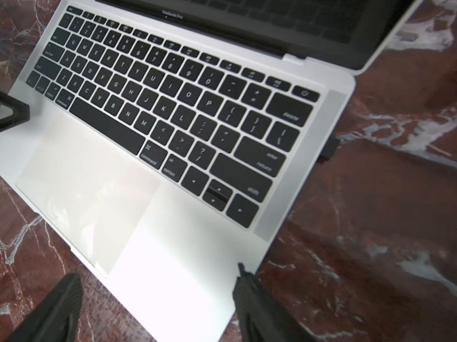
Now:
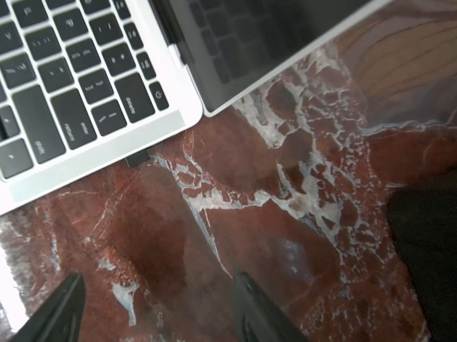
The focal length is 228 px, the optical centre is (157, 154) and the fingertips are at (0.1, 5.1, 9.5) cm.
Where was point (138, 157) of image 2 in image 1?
[329, 146]
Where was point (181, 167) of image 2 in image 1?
[369, 128]
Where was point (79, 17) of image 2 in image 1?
[211, 95]
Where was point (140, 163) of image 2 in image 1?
[334, 149]
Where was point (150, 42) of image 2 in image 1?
[267, 68]
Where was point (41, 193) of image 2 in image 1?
[279, 223]
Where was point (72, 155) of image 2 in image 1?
[278, 180]
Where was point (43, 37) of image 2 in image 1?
[200, 124]
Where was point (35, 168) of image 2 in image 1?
[260, 207]
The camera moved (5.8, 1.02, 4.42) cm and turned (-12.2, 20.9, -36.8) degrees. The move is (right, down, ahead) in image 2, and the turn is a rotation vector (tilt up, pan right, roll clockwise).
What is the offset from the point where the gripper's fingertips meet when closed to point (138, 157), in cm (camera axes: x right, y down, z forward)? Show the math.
Match in image 1: (329, 146)
Lens distortion: small
Without the rotation = (329, 146) rotated by (12.2, -20.9, 36.8) degrees = (216, 169)
Parallax in x = 216 - 138 = 78 px
Pixels from centre = 216 - 157 = 59 px
Depth = (focal length * move right - pixels from centre * move ahead) / parallax = (228 * 5.8 - 59 * 4.42) / 78 = (1322.4 - 260.78) / 78 = 1061.62 / 78 = 13.6 cm
Right of the camera = (x - centre x) * depth / focal length = (138 - 157) * 13.6 / 228 = -1.1 cm
Down from the camera = (y - centre y) * depth / focal length = (157 - 154) * 13.6 / 228 = 0.2 cm
Offset = (right, down, depth) - fingertips = (-1.1, 0.2, 13.6) - (0.1, 5.1, 9.5) = (-1.2, -4.9, 4.1) cm
Would the fingertips close on that exact spot? no
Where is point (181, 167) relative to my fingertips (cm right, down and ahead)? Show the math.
Match in image 1: (369, 128)
Lens distortion: small
Without the rotation = (369, 128) rotated by (12.2, -20.9, 36.8) degrees = (245, 174)
Parallax in x = 245 - 181 = 64 px
Pixels from centre = 245 - 157 = 88 px
Depth = (focal length * move right - pixels from centre * move ahead) / parallax = (228 * 5.8 - 88 * 4.42) / 64 = (1322.4 - 388.96) / 64 = 933.44 / 64 = 14.6 cm
Right of the camera = (x - centre x) * depth / focal length = (181 - 157) * 14.6 / 228 = 1.5 cm
Down from the camera = (y - centre y) * depth / focal length = (167 - 154) * 14.6 / 228 = 0.8 cm
Offset = (right, down, depth) - fingertips = (1.5, 0.8, 14.6) - (0.1, 5.1, 9.5) = (1.4, -4.3, 5.1) cm
Would the fingertips close on that exact spot? no
